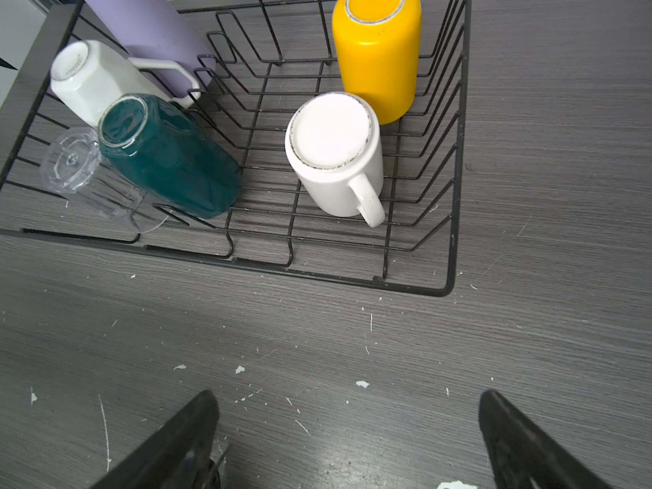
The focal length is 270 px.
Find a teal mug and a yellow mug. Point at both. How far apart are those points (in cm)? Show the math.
Teal mug: pixel (159, 148), depth ≈ 22.7 cm
Yellow mug: pixel (376, 27), depth ≈ 22.6 cm
Gap in the image plane ≈ 20.3 cm
Depth gap = 22.7 - 22.6 = 0.1 cm
Total distance = √(gap in the image plane² + depth gap²) = √(20.3² + 0.1²) = 20.3 cm
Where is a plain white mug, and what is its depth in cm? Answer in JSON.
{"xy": [333, 135], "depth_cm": 22.6}
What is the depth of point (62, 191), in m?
0.258
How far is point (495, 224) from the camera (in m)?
0.293
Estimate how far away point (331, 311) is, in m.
0.298
